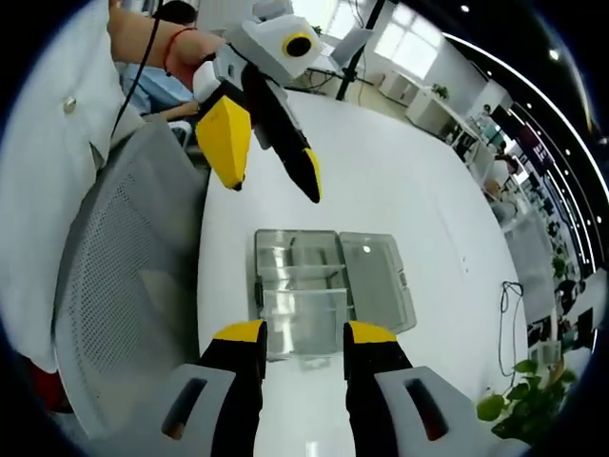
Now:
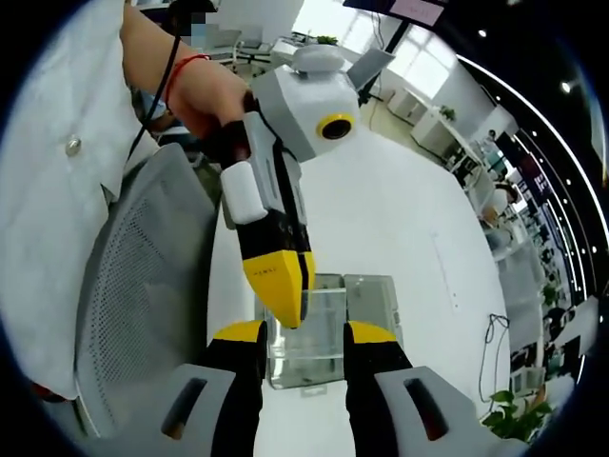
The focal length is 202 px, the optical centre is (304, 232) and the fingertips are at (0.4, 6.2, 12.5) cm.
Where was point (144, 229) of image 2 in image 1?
[131, 199]
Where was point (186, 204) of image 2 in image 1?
[174, 177]
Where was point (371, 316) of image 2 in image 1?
[374, 277]
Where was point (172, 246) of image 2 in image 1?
[161, 218]
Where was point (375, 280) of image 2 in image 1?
[375, 240]
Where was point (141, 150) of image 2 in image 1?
[127, 122]
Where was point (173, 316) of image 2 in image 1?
[163, 292]
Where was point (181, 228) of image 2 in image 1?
[169, 201]
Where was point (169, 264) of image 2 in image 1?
[159, 236]
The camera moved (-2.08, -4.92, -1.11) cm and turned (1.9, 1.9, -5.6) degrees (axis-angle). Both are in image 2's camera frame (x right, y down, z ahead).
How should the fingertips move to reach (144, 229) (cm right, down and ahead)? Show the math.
In image 1: (131, 199)
Lens distortion: too large to triangulate
Depth by eye ≈ 17.3 cm
Right of the camera ≈ -18.0 cm
Down from the camera ≈ -0.3 cm
From the fingertips = (right, down, depth) − fingertips = (-18.0, -0.3, 17.3) − (0.4, 6.2, 12.5) = (-18.4, -6.5, 4.8) cm
Would the fingertips close on that exact spot? no
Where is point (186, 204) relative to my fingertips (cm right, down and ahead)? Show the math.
In image 1: (174, 177)
Lens distortion: too large to triangulate
Depth by eye ≈ 25.3 cm
Right of the camera ≈ -17.0 cm
Down from the camera ≈ -4.1 cm
From the fingertips = (right, down, depth) − fingertips = (-17.0, -4.1, 25.3) − (0.4, 6.2, 12.5) = (-17.4, -10.3, 12.8) cm
Would the fingertips close on that exact spot? no
